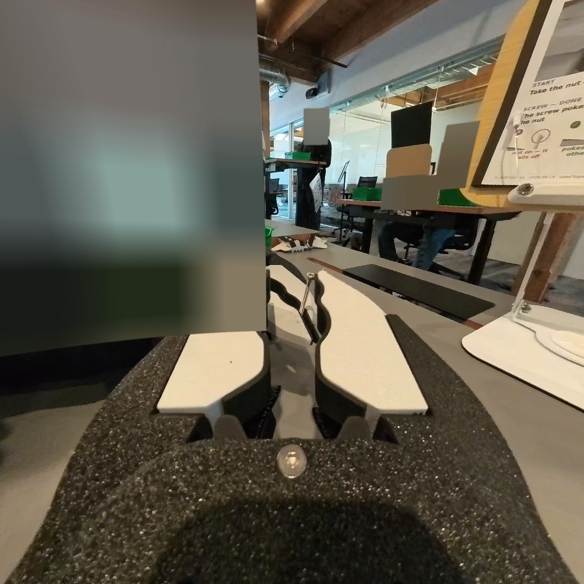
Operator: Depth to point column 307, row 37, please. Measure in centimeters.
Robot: Maybe 441.1 centimeters.
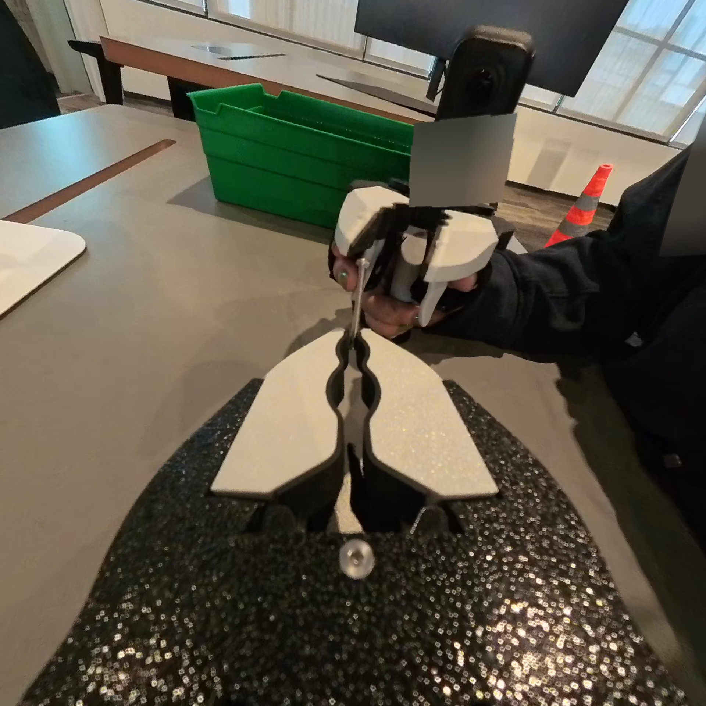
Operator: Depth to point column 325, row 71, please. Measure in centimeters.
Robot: Maybe 93.7 centimeters.
